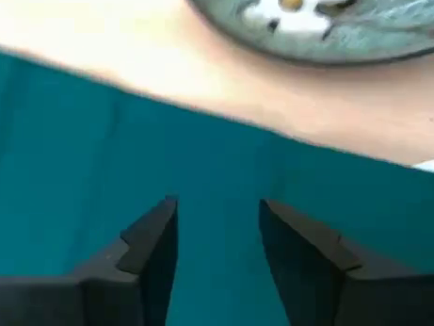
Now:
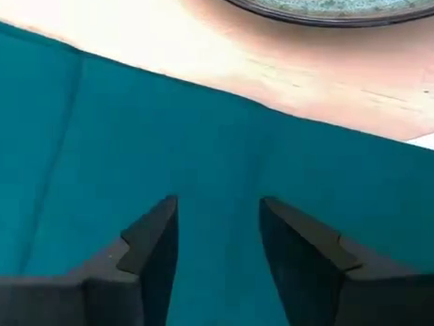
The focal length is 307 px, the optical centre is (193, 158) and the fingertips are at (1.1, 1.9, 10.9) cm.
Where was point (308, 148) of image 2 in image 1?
[320, 172]
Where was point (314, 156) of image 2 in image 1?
[326, 180]
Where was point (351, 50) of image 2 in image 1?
[360, 83]
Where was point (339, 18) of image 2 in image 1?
[343, 59]
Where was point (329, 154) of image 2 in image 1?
[340, 177]
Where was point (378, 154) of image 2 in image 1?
[387, 177]
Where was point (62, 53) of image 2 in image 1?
[107, 91]
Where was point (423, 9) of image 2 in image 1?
[419, 49]
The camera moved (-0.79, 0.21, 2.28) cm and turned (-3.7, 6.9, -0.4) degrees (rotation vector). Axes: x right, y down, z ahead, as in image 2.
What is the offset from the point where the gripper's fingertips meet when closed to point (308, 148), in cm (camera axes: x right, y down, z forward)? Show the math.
Match in image 1: (320, 172)
Lens distortion: small
Corrected for the turn = (320, 172) rotated by (3.7, -6.9, 0.4) degrees = (278, 153)
Shift in x = 278 − 308 = -30 px
Pixels from centre = 278 − 193 = 85 px
Depth = (focal length × move right − pixels from centre × move ahead) ÷ shift = (307 × (-0.79) − 85 × 2.28) ÷ (-30) = (-242.53 − 193.8) ÷ (-30) = -436.33 ÷ (-30) = 14.5 cm
Right of the camera = (x − centre x) × depth ÷ focal length = (308 − 193) × 14.5 ÷ 307 = 5.4 cm
Down from the camera = (y − centre y) × depth ÷ focal length = (148 − 158) × 14.5 ÷ 307 = -0.5 cm
From the fingertips = (right, down, depth) − fingertips = (5.4, -0.5, 14.5) − (1.1, 1.9, 10.9) = (4.3, -2.4, 3.6) cm
If I closed now, would that point be between the fingertips? no
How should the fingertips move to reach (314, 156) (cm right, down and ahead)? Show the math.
Match in image 1: (326, 180)
Lens distortion: small
Corrected for the turn = (326, 180) rotated by (3.7, -6.9, 0.4) degrees = (284, 160)
Shift in x = 284 − 314 = -30 px
Pixels from centre = 284 − 193 = 91 px
Depth = (focal length × move right − pixels from centre × move ahead) ÷ shift = (307 × (-0.79) − 91 × 2.28) ÷ (-30) = (-242.53 − 207.48) ÷ (-30) = -450.01 ÷ (-30) = 15.0 cm
Right of the camera = (x − centre x) × depth ÷ focal length = (314 − 193) × 15.0 ÷ 307 = 5.9 cm
Down from the camera = (y − centre y) × depth ÷ focal length = (156 − 158) × 15.0 ÷ 307 = -0.1 cm
From the fingertips = (right, down, depth) − fingertips = (5.9, -0.1, 15.0) − (1.1, 1.9, 10.9) = (4.8, -2.0, 4.1) cm
If I closed now, would that point be between the fingertips? no
